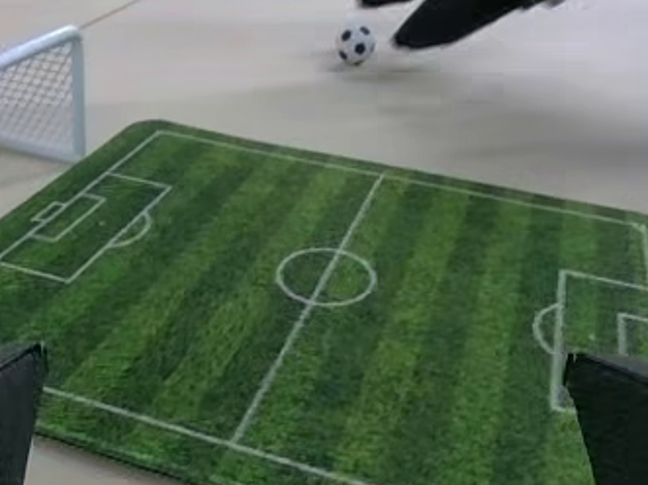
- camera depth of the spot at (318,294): 24.6 centimetres.
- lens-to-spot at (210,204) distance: 29.4 centimetres.
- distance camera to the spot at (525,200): 32.2 centimetres.
